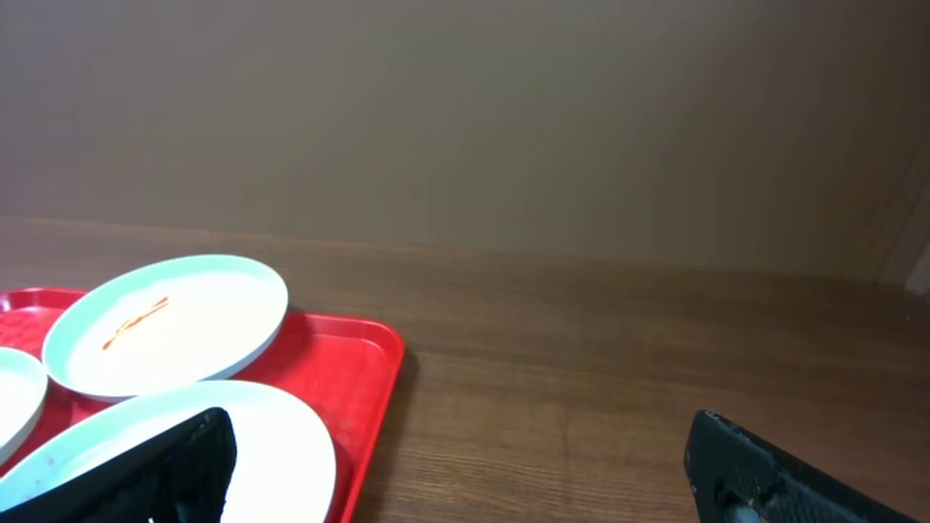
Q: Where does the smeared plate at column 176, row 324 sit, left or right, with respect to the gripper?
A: Left
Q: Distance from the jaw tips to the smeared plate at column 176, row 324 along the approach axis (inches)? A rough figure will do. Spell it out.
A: Eleven inches
